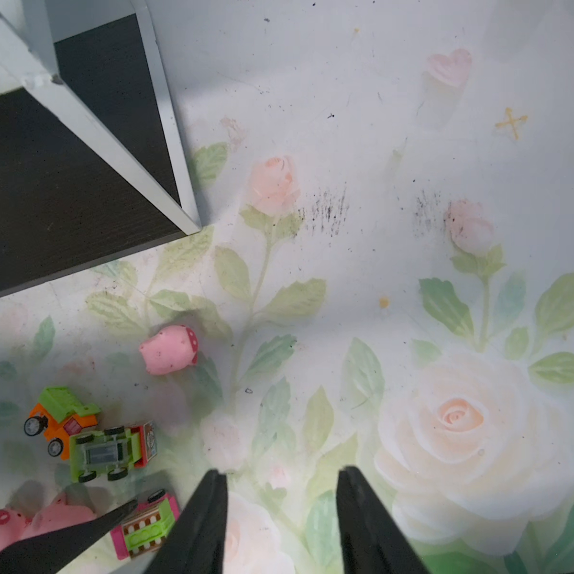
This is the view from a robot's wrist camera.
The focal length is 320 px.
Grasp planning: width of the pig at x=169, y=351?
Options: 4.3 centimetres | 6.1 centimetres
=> 4.3 centimetres
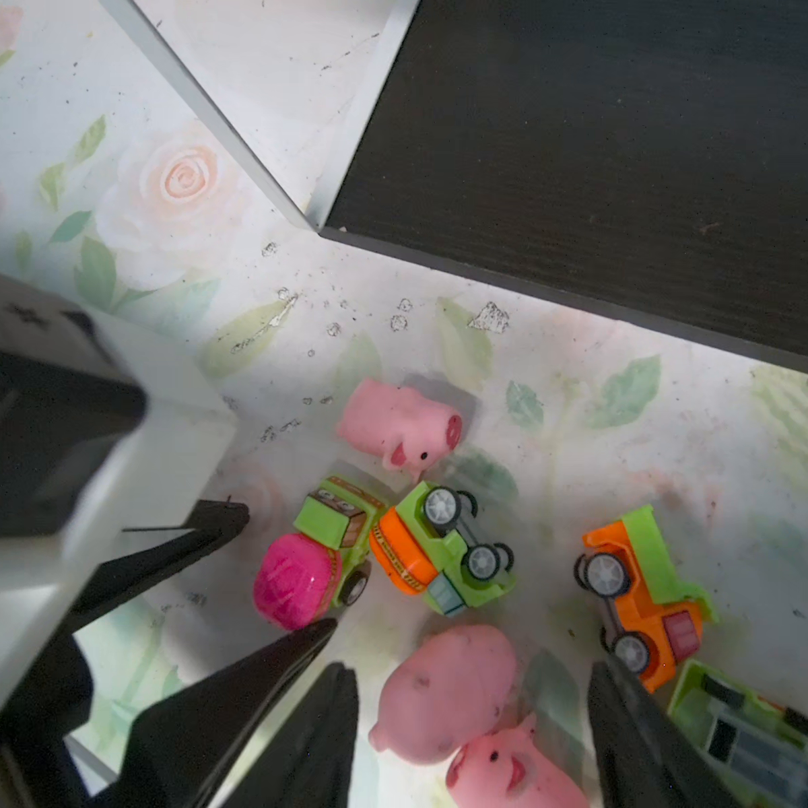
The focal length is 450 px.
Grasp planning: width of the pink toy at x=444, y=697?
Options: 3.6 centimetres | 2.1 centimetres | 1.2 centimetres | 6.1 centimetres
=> 3.6 centimetres
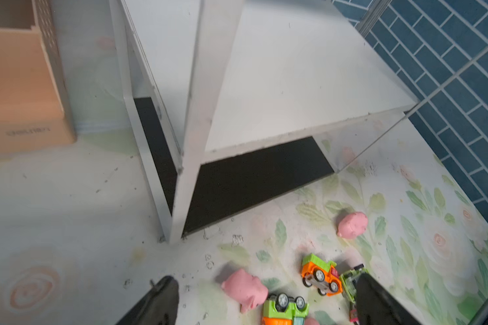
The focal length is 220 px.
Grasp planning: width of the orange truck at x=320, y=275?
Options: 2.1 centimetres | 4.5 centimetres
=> 4.5 centimetres
